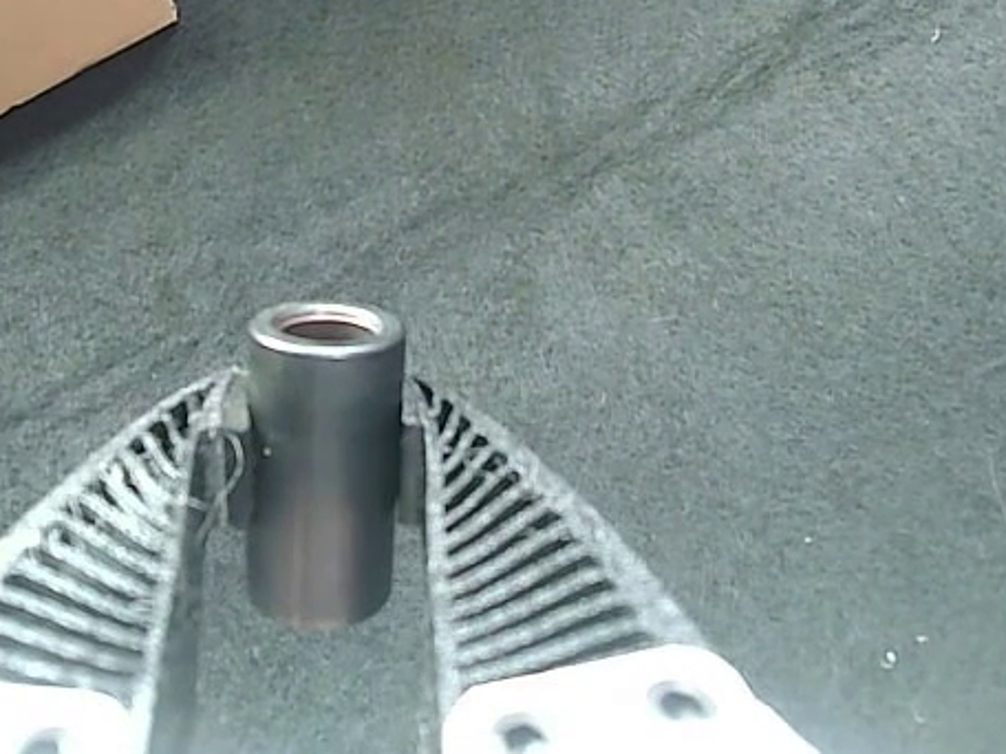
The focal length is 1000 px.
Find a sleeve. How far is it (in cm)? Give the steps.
Pixel: (318, 490)
Endpoints: (303, 625), (332, 304)
Apparent size = √((332 - 303)² + (625 - 304)²) = 322 px
True size ≈ 4.0 cm
Distance from the camera = focal length × true size / apparent size = 1000 × 4.0 / 322 = 12.4 cm
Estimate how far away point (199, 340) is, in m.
0.231
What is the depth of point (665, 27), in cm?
23.4
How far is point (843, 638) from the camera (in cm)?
16.0
